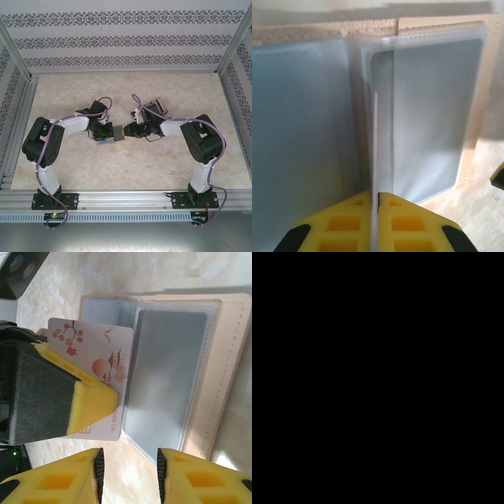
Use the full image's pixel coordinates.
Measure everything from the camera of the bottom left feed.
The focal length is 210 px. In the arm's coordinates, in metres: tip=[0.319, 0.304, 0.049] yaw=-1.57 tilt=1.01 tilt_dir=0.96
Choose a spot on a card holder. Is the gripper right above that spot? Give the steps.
Card holder: at (229, 367)
Going straight down, the gripper lands at: (176, 446)
Offset right in the picture ≈ 0.030 m
Offset up in the picture ≈ 0.041 m
Picture right, in the arm's axes = (cos(yaw), sin(yaw)) = (cos(-1.57), sin(-1.57)) = (0.001, -1.000)
Picture up, in the arm's axes = (-sin(yaw), cos(yaw)) = (1.000, 0.001)
Move = offset right · picture right + offset up · picture up = 0.030 · (0.001, -1.000) + 0.041 · (1.000, 0.001) = (0.041, -0.030) m
New position = tip + move = (0.319, 0.304) + (0.041, -0.030) = (0.360, 0.274) m
Length of the move = √(0.041² + (-0.030)²) = 0.051 m
Lined up (within 0.02 m)? 0.051 ≥ 0.02, so no
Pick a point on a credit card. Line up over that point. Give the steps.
Credit card: at (104, 359)
Going straight down, the gripper lands at: (176, 446)
Offset right in the picture ≈ -0.042 m
Offset up in the picture ≈ 0.051 m
Picture right, in the arm's axes = (cos(yaw), sin(yaw)) = (cos(-1.57), sin(-1.57)) = (0.001, -1.000)
Picture up, in the arm's axes = (-sin(yaw), cos(yaw)) = (1.000, 0.001)
Move = offset right · picture right + offset up · picture up = -0.042 · (0.001, -1.000) + 0.051 · (1.000, 0.001) = (0.051, 0.042) m
New position = tip + move = (0.319, 0.304) + (0.051, 0.042) = (0.370, 0.346) m
Length of the move = √(0.051² + 0.042²) = 0.066 m
Lined up before the move (within 0.02 m)? 0.066 ≥ 0.02, so no
